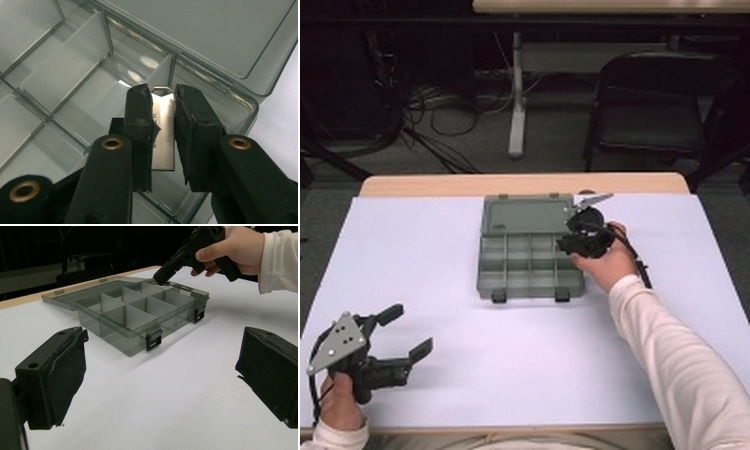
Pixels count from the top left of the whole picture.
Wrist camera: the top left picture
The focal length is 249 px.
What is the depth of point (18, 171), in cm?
14.4
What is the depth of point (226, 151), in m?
0.06
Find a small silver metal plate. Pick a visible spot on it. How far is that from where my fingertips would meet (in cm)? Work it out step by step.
Where the fingertips would meet: at (160, 104), depth ≈ 11.2 cm
Small silver metal plate: at (162, 129), depth ≈ 9.1 cm
Forward = object depth - fingertip depth = 9.1 - 11.2 = -2.1 cm
Right of the fingertips ≈ -0.1 cm
Down from the fingertips ≈ 0.8 cm
Distance = √(forward² + right² + down²) = √((-2.1)² + (-0.1)² + 0.8²) = 2.2 cm
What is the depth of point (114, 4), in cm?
18.5
